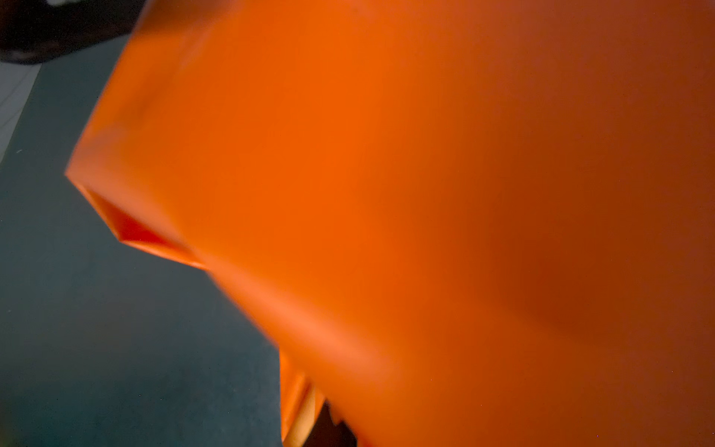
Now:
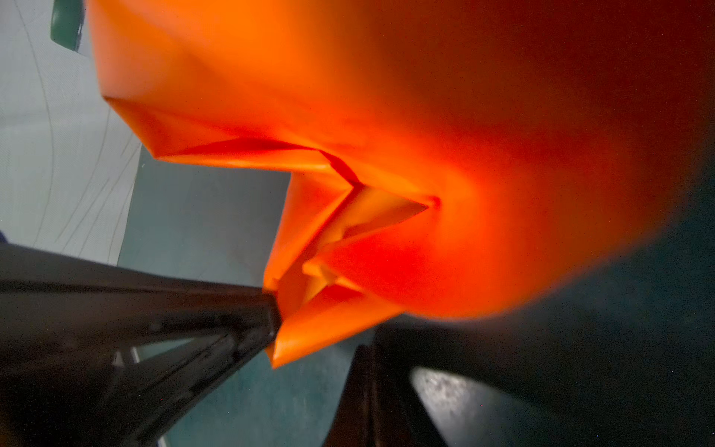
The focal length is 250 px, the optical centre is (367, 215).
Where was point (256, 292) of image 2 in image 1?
moved
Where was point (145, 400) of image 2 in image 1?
moved
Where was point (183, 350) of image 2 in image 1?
moved
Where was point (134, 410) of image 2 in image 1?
moved
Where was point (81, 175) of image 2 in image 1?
out of view
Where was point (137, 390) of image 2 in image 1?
moved
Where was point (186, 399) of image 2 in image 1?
moved
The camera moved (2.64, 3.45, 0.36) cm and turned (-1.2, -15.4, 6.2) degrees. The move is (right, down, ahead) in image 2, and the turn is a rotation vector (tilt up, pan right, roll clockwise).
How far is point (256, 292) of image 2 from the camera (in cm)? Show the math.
Match in image 1: it moved, so can't triangulate
Depth ~ 8.9 cm
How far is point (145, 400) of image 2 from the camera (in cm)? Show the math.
Match in image 1: it moved, so can't triangulate
Depth ~ 7.4 cm
